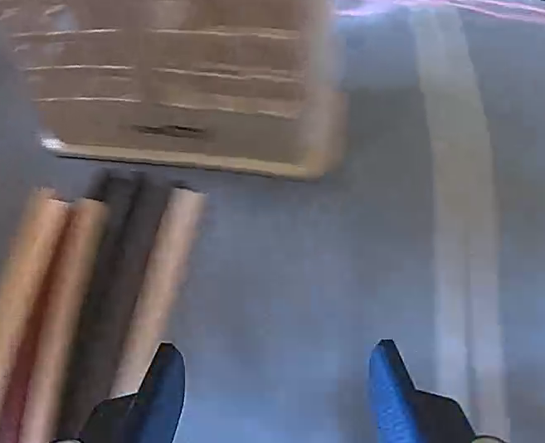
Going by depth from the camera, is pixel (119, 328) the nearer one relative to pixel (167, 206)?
Yes
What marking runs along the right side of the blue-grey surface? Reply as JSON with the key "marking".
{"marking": "pale lengthwise stripes"}
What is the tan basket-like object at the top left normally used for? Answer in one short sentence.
It is normally used for holding or storing things.
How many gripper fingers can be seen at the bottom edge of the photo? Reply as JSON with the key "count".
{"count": 2}
